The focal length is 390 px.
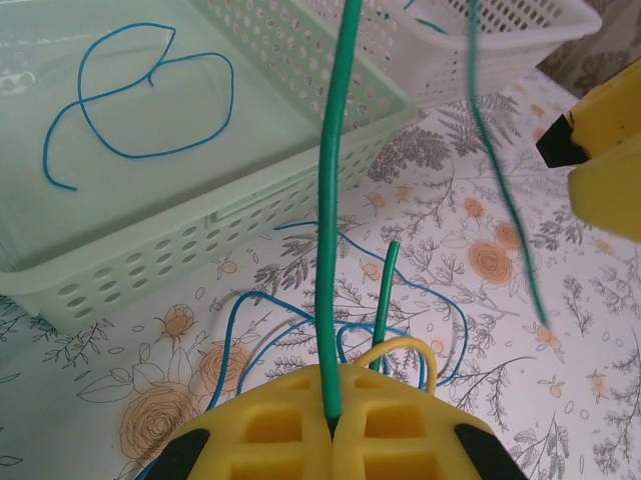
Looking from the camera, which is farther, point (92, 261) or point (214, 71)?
point (214, 71)

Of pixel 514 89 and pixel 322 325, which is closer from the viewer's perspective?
pixel 322 325

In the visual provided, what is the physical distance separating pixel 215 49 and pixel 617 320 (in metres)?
0.43

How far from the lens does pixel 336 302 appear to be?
262 mm

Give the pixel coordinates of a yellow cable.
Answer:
[405,341]

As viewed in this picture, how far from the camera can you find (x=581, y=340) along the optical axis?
29.6 cm

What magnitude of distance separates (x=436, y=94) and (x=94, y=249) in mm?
337

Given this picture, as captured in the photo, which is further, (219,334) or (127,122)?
(127,122)

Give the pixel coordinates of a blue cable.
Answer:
(131, 100)

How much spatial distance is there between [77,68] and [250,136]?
0.493ft

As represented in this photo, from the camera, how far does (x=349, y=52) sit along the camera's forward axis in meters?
0.06

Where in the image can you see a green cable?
[328, 230]

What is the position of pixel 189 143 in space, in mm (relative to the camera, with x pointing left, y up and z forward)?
(104, 75, 302)

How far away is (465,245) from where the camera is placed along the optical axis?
320 millimetres

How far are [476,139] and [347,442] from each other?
15.92 inches

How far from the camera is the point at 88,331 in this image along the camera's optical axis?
0.21 metres

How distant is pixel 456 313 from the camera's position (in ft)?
0.92

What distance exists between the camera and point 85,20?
1.138ft

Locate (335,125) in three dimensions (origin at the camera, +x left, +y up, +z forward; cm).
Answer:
(-0.2, 1.9, 6.3)

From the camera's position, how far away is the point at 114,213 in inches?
9.99
